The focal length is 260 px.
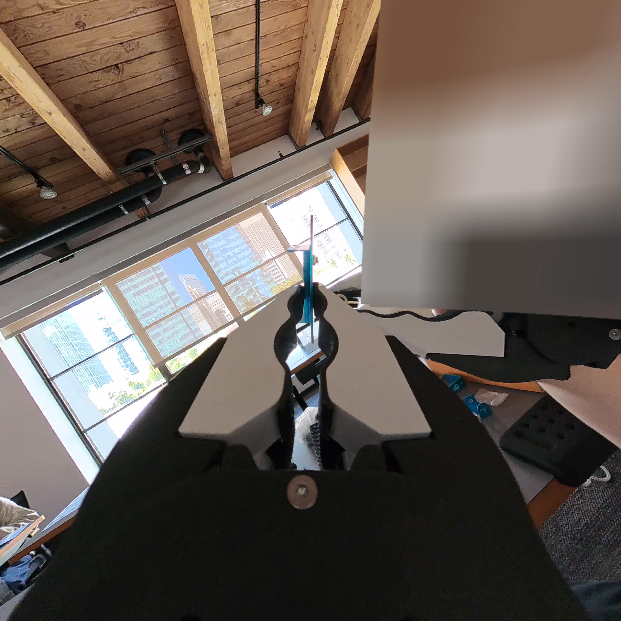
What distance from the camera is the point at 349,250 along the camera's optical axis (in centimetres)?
437.9

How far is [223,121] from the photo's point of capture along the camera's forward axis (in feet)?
8.88

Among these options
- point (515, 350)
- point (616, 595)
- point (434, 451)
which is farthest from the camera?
point (616, 595)

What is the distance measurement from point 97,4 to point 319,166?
279.6cm

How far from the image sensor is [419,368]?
8.2 centimetres

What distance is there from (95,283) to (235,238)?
74.01 inches

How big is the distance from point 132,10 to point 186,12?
1.220 ft

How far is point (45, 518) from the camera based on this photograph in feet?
9.57

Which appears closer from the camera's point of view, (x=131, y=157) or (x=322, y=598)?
(x=322, y=598)

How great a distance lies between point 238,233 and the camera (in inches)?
157.22

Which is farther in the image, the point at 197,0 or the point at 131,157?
the point at 131,157

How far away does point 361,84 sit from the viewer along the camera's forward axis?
151.98 inches

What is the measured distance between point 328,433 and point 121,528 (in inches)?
1.99

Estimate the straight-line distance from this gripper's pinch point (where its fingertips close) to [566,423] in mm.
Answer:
452

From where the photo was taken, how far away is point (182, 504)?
0.159ft

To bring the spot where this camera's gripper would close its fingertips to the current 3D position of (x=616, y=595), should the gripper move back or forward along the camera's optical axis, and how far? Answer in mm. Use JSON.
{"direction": "forward", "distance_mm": 170}

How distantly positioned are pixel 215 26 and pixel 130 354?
3.69m

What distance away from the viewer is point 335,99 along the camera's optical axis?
3.48m

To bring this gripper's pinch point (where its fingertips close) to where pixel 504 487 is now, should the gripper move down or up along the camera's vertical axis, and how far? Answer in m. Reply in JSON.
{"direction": "down", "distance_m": 0.051}

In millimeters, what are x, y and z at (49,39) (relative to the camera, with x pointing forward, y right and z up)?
(1723, -1729, 1791)

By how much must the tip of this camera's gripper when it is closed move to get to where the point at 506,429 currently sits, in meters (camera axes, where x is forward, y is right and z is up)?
(0.288, 0.331, -0.216)

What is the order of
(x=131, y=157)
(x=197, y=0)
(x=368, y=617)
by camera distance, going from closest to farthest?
(x=368, y=617), (x=197, y=0), (x=131, y=157)

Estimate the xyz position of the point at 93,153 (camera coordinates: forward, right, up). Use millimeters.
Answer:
(2253, -1875, 1355)

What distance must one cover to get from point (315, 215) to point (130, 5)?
2.87 metres

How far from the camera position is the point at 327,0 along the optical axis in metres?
2.24

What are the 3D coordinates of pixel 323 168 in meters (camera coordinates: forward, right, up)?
(4.042, 0.208, 2.205)

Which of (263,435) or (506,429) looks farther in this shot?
(506,429)
